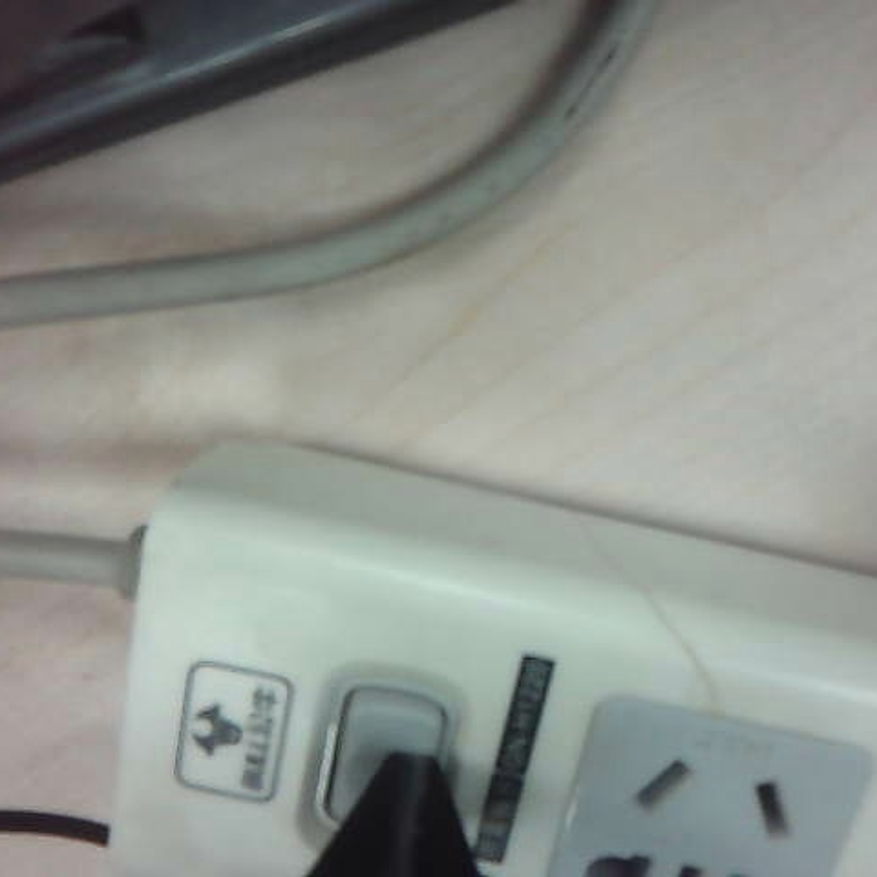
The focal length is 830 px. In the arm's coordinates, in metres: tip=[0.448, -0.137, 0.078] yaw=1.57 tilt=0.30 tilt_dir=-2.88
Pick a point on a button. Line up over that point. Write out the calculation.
Button: at (380, 753)
Where the gripper would land: (452, 633)
Offset right in the picture ≈ -0.004 m
Offset up in the picture ≈ 0.002 m
Picture right, in the arm's axes = (cos(yaw), sin(yaw)) = (cos(1.57), sin(1.57)) = (0.001, 1.000)
Picture up, in the arm's axes = (-sin(yaw), cos(yaw)) = (-1.000, 0.001)
Move = offset right × picture right + offset up × picture up = -0.004 × (0.001, 1.000) + 0.002 × (-1.000, 0.001) = (-0.002, -0.004) m
Target = tip + move = (0.448, -0.137) + (-0.002, -0.004) = (0.446, -0.141) m
Length of the move = √((-0.002)² + (-0.004)²) = 0.004 m
Lined up before moving (within 0.02 m)? 0.004 < 0.02, so yes
